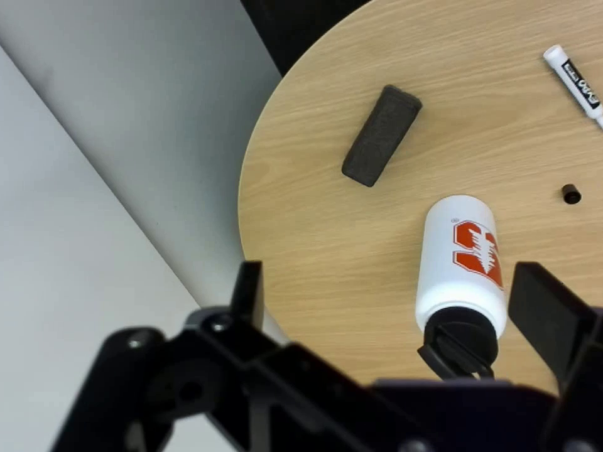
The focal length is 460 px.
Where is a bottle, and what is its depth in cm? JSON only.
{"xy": [453, 257], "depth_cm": 49.7}
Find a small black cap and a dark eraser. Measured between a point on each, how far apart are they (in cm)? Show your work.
Small black cap: pixel (570, 194), depth: about 55.5 cm
Dark eraser: pixel (382, 135), depth: about 57.3 cm
Difference in the image plane: about 23.5 cm
Depth difference = 57.3 - 55.5 = 1.8 cm
Distance = sqrt(difference in the image plane^2 + depth difference^2) = sqrt(23.5^2 + 1.8^2) = 23.6 cm
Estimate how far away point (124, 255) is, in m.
0.61
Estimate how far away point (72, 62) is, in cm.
65.6
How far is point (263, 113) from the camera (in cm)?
62.8
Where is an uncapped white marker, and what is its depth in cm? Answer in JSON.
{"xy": [578, 87], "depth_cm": 49.8}
